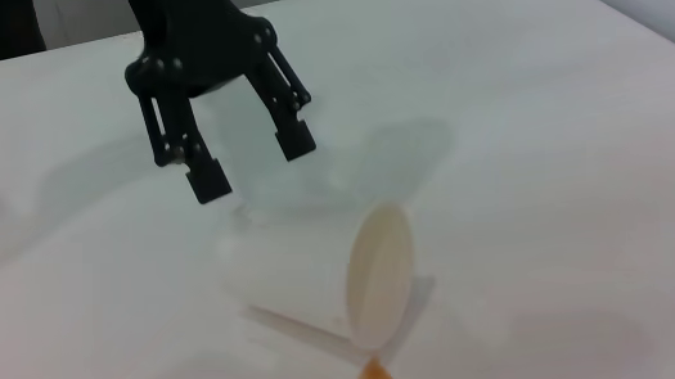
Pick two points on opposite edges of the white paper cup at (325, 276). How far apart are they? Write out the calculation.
Actual span ≈ 10.8 cm
Edge pixels: (222, 279), (412, 275)
Span in the image = √((412 − 222)² + (279 − 275)²) = 190 px
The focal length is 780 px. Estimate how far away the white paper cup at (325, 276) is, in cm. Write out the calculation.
Depth = focal length × actual span / span in the image = 780 × 10.8 / 190 = 44.3 cm
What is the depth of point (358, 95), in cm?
60.9
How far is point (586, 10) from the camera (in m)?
0.696
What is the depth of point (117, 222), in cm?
50.2
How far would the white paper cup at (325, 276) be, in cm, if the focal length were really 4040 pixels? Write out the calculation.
Depth = focal length × actual span / span in the image = 4040 × 10.8 / 190 = 229.6 cm
